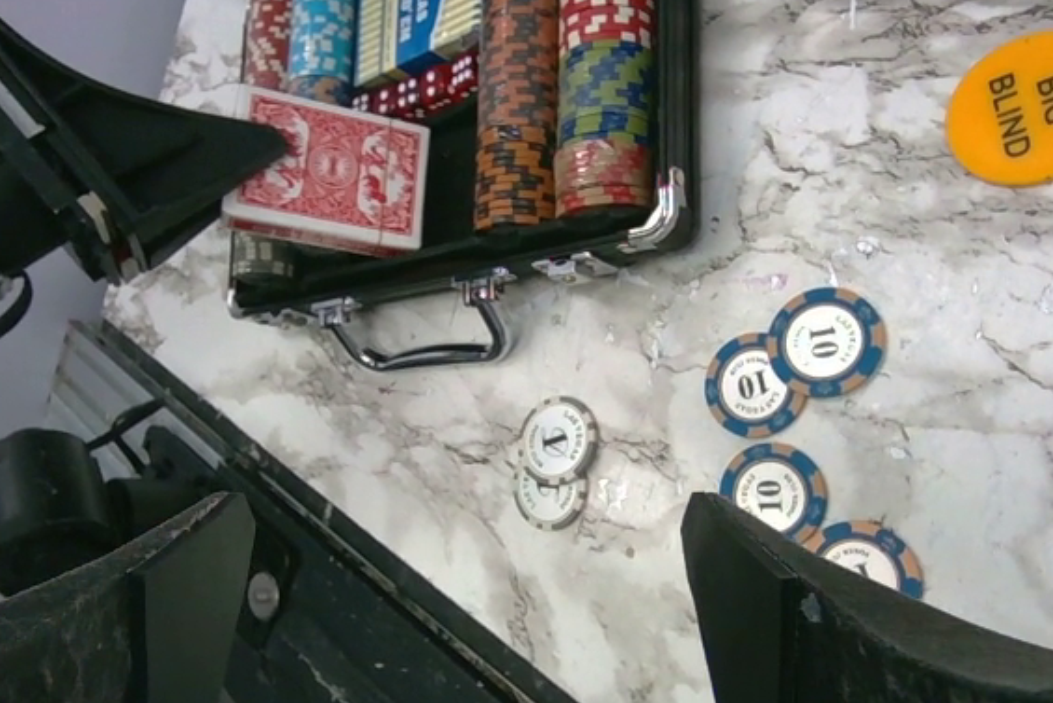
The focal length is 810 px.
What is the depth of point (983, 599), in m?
0.25
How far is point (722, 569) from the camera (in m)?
0.12
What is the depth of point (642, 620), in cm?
33.1
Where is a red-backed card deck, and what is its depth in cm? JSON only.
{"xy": [338, 198], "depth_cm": 36.8}
